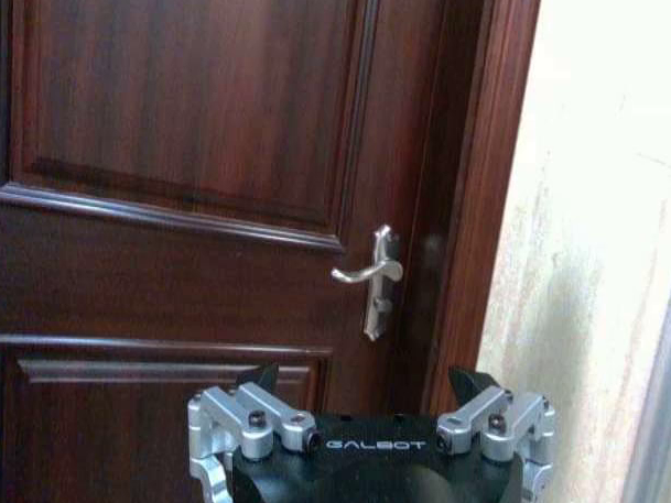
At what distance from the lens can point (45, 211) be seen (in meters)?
0.41

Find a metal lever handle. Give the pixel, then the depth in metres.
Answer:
(371, 275), 0.509 metres

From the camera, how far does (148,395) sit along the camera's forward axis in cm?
47.6

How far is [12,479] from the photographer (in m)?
0.44

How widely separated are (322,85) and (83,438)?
1.512 ft

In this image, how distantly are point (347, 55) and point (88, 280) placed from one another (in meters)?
0.39

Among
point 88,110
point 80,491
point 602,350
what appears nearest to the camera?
point 88,110

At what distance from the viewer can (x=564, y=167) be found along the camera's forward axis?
1.762 feet

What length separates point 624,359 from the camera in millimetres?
650

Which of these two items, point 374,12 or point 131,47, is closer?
point 131,47

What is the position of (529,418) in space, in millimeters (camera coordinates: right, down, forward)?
(75, 49, 136)

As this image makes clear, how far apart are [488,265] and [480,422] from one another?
38.8cm

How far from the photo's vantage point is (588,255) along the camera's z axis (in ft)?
1.90

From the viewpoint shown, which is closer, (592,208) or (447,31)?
(447,31)

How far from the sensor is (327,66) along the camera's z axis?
1.616 ft

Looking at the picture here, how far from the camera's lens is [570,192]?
54.8cm

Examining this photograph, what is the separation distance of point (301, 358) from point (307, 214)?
161mm

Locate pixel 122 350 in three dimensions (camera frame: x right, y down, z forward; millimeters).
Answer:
(-268, 94, 459)
